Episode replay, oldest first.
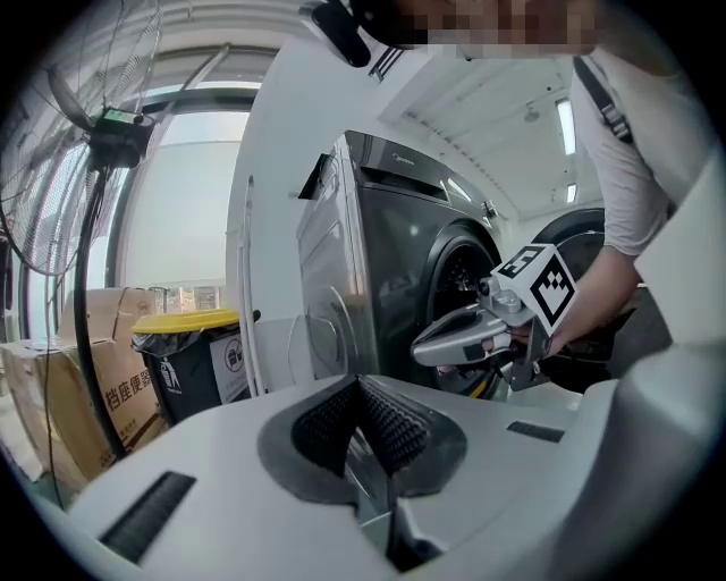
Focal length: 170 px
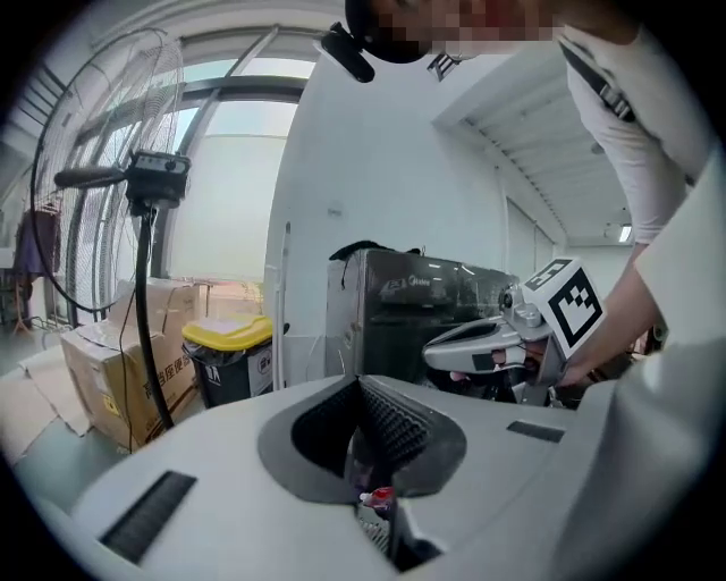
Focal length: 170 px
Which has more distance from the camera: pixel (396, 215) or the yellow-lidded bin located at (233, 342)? pixel (396, 215)
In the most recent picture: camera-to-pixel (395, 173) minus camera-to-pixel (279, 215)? 22.1 centimeters
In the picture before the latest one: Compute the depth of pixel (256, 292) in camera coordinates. 77.1 centimeters
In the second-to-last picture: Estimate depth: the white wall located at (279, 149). 85.0 centimeters
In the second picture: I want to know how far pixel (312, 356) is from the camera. 79.0 centimeters
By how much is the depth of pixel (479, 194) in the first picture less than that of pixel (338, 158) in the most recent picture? 52.8 centimeters
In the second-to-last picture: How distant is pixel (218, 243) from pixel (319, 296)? 101.6 centimeters
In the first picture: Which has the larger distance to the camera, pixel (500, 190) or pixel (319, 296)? pixel (500, 190)
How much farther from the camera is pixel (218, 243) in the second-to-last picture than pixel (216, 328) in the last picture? 35.4 centimeters
